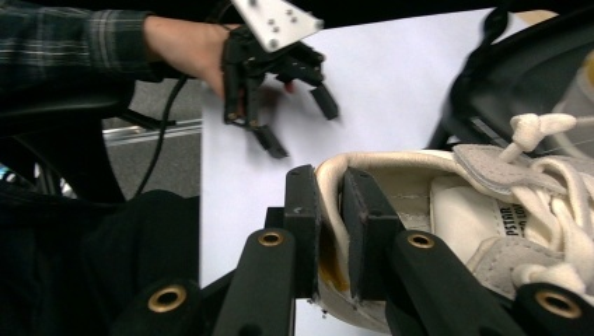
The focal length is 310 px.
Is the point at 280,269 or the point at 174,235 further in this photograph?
the point at 174,235

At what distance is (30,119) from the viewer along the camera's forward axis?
1.059ft

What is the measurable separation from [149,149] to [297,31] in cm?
115.1

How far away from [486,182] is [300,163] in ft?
0.719

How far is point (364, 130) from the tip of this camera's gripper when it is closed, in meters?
0.253

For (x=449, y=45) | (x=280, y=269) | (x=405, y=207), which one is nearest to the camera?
(x=280, y=269)

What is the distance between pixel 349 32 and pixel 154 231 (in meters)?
0.399

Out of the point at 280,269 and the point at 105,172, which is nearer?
the point at 280,269

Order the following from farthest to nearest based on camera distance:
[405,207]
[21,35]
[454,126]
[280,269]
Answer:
[21,35] > [454,126] > [405,207] > [280,269]

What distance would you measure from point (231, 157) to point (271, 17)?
0.488 feet

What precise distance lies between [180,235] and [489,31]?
1.123ft

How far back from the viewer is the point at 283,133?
35.5 cm

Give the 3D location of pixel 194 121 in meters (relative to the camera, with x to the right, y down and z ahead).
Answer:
(-0.454, -0.207, 1.350)

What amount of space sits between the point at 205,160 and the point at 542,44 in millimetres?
315

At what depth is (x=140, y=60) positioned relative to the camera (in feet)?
1.046

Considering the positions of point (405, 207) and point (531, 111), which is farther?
point (531, 111)

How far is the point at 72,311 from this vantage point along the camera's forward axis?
0.893 feet

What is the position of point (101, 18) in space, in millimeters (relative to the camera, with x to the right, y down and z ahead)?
(-198, -151, 307)

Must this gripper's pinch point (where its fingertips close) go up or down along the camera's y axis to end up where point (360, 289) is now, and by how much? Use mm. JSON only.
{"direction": "down", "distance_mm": 24}

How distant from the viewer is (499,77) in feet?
0.755

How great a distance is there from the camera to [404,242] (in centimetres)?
6.9

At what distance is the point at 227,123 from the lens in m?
0.301

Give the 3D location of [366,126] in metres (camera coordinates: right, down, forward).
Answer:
(0.081, -0.048, 0.354)

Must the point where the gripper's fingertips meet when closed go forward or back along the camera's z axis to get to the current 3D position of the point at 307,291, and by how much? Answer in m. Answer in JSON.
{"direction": "back", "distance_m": 0.035}

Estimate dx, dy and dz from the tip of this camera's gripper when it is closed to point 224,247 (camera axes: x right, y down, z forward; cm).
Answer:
(-7.3, 6.4, 16.0)

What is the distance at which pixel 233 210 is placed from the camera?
29.4 cm

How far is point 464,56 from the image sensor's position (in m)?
0.423
